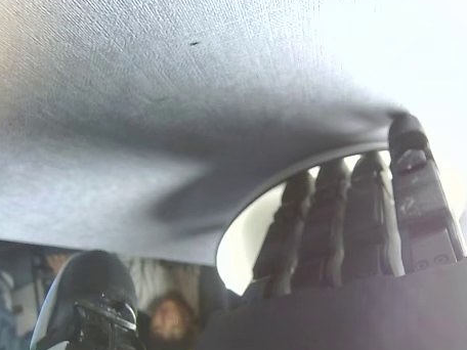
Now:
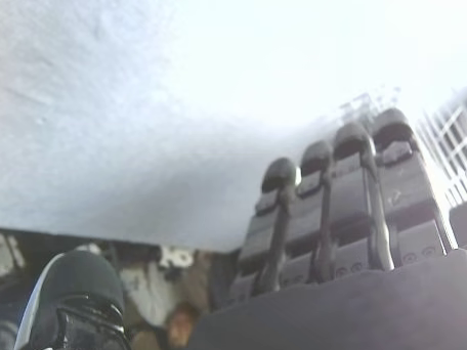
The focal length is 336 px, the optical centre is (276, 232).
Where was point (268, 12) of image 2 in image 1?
[461, 140]
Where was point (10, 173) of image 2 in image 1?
[112, 218]
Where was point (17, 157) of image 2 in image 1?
[129, 209]
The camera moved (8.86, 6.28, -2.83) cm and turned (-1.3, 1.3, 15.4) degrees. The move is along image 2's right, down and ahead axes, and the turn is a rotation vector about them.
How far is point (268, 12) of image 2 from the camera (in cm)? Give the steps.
Match in image 1: (461, 140)
Lens distortion: small
With the camera's turn undone = (461, 140) rotated by (1.3, -1.3, -15.4) degrees = (421, 88)
Shift in x = 421 - 268 = 153 px
Pixels from centre = 421 - 276 = 145 px
Depth = (focal length · move right - pixels from centre · move ahead) / shift = (336 · 8.86 - 145 · (-2.83)) / 153 = (2976.96 - (-410.35)) / 153 = 3387.31 / 153 = 22.1 cm
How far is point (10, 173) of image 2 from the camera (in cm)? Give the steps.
Match in image 1: (112, 218)
Lens distortion: small
With the camera's turn undone = (112, 218) rotated by (1.3, -1.3, -15.4) degrees = (104, 256)
Shift in x = 104 - 10 = 94 px
Pixels from centre = 104 - 276 = -172 px
Depth = (focal length · move right - pixels from centre · move ahead) / shift = (336 · 8.86 - (-172) · (-2.83)) / 94 = (2976.96 - 486.76) / 94 = 2490.2 / 94 = 26.5 cm
